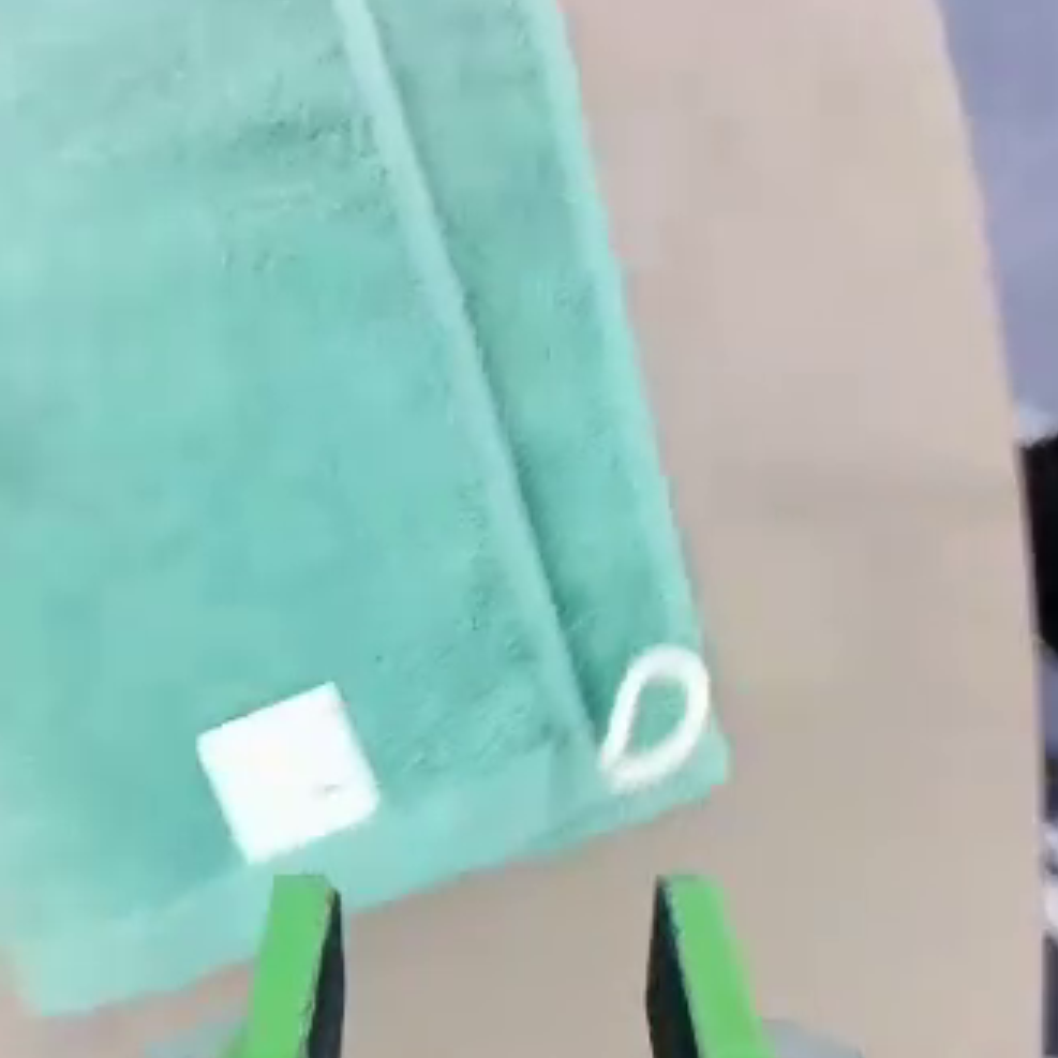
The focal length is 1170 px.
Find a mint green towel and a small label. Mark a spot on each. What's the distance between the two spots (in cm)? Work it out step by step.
Mint green towel: at (184, 262), depth: about 24.3 cm
Small label: at (284, 766), depth: about 27.1 cm
Difference across the image: about 11.5 cm
Depth difference = 27.1 - 24.3 = 2.8 cm
Total distance = sqrt(difference across the image^2 + depth difference^2) = sqrt(11.5^2 + 2.8^2) = 11.8 cm
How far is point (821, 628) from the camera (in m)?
0.289
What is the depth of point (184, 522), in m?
0.255
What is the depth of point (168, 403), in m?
0.249
